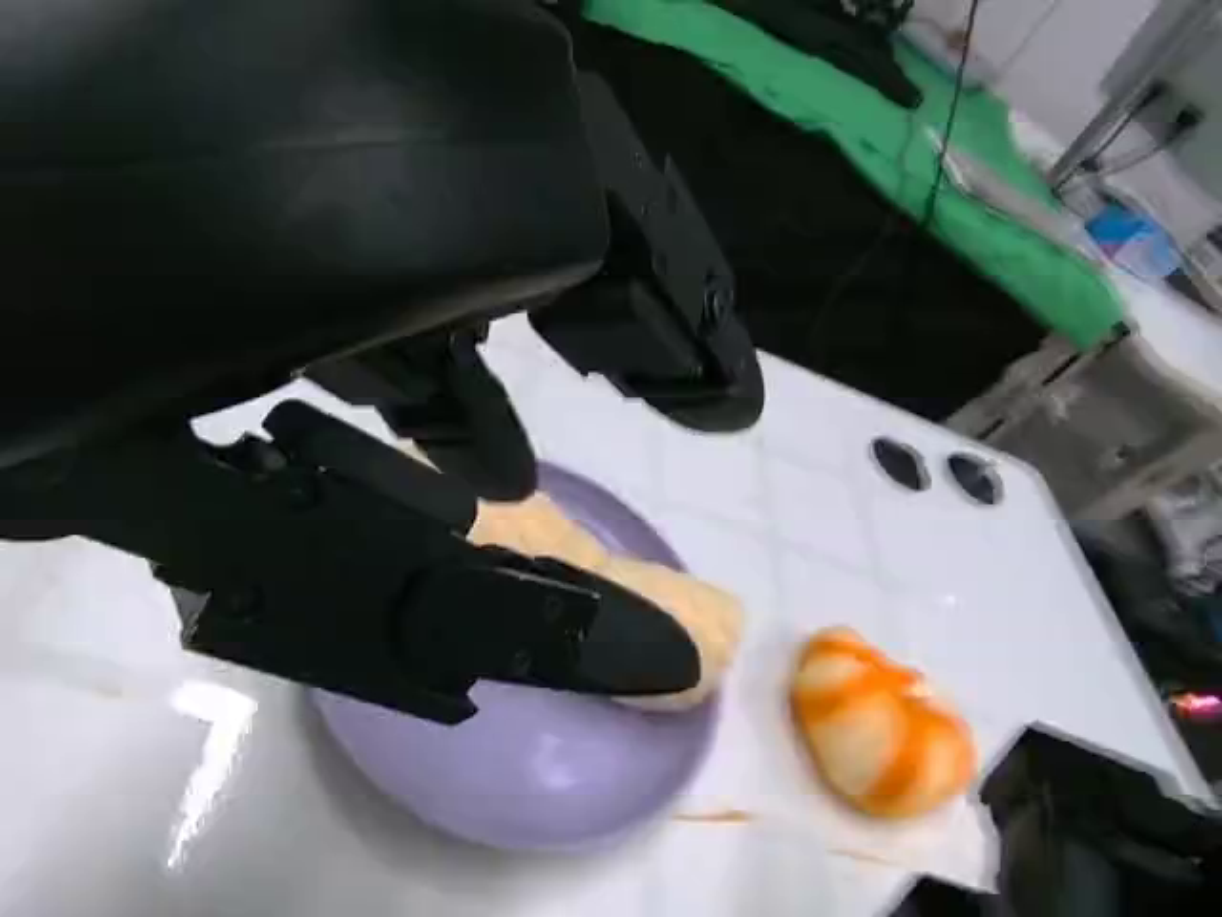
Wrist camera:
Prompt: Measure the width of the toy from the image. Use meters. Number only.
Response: 0.101

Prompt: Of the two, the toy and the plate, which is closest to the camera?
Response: plate

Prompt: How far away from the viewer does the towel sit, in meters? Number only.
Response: 0.356

